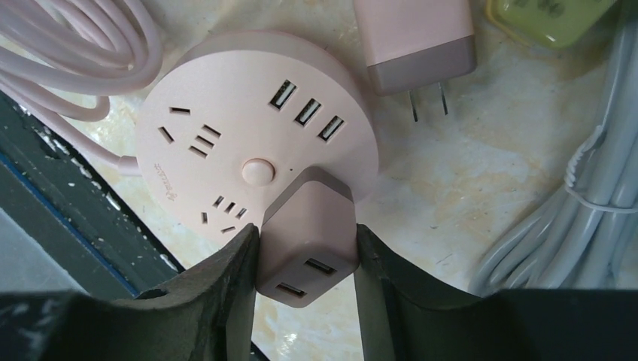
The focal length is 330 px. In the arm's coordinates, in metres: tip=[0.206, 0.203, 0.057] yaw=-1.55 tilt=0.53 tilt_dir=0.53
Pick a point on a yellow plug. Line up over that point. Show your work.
Yellow plug: pixel (550, 22)
Where the gripper would land: (310, 227)
Offset right in the picture ≈ 0.074 m
Offset up in the picture ≈ 0.084 m
Picture right, in the arm's axes = (cos(yaw), sin(yaw)) = (cos(-1.55), sin(-1.55)) = (0.021, -1.000)
Picture up, in the arm's axes = (-sin(yaw), cos(yaw)) = (1.000, 0.021)
Move = offset right * picture right + offset up * picture up = 0.074 * (0.021, -1.000) + 0.084 * (1.000, 0.021) = (0.086, -0.072) m
New position = tip + move = (0.206, 0.203) + (0.086, -0.072) = (0.292, 0.131) m
Length of the move = sqrt(0.086^2 + (-0.072)^2) = 0.112 m
Lined up before the move (within 0.02 m)? 0.112 >= 0.02, so no
